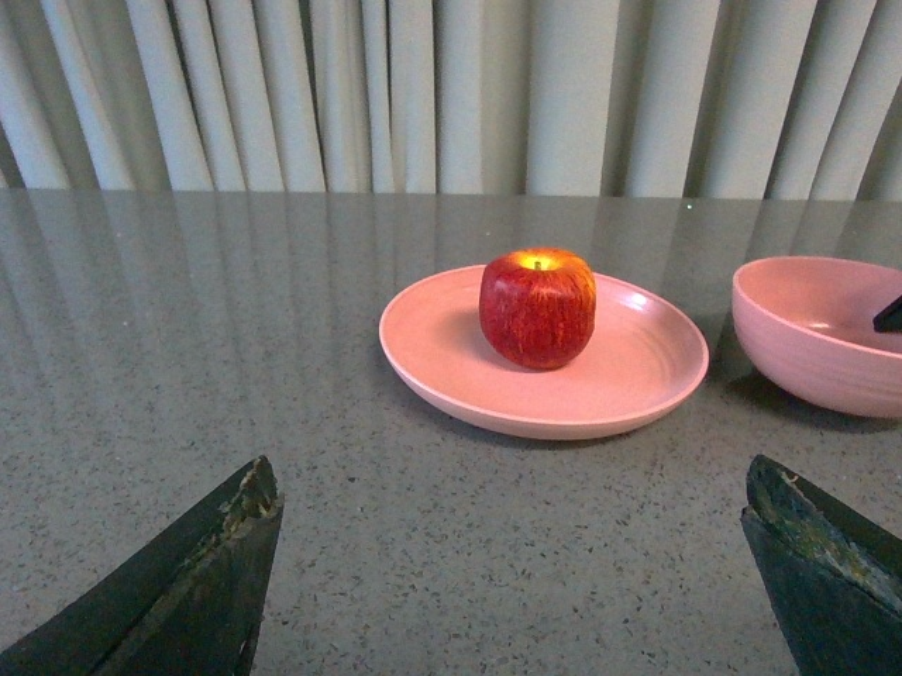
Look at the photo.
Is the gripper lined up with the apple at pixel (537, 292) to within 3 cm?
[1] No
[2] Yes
[1] No
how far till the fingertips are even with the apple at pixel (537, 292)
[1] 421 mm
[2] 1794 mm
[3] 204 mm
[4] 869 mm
[3] 204 mm
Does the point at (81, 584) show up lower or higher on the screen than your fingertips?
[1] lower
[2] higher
[1] lower
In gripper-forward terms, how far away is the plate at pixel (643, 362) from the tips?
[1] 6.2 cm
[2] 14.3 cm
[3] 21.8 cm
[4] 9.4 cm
[3] 21.8 cm
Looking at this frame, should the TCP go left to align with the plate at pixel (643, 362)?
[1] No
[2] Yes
[1] No
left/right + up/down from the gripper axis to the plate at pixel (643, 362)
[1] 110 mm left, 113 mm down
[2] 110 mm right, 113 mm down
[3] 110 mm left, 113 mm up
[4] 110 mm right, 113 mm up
[2] 110 mm right, 113 mm down
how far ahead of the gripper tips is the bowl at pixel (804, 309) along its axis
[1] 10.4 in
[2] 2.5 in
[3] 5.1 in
[1] 10.4 in
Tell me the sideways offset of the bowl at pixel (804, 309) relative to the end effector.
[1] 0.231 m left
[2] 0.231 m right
[2] 0.231 m right
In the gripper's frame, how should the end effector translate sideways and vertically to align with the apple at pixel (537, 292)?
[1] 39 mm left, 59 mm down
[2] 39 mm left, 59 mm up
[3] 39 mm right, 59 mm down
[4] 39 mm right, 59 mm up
[3] 39 mm right, 59 mm down
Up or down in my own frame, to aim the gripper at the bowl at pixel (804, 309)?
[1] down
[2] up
[1] down
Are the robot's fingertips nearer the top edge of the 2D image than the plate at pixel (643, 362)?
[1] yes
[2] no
[2] no
